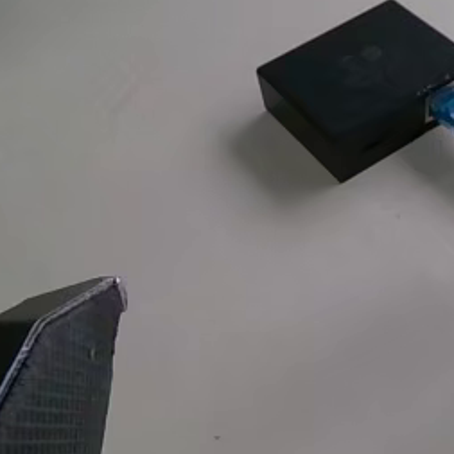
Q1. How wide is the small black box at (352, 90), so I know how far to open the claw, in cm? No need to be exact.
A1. Somewhere near 6 cm.

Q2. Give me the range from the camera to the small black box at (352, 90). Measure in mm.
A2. Approximately 218 mm.

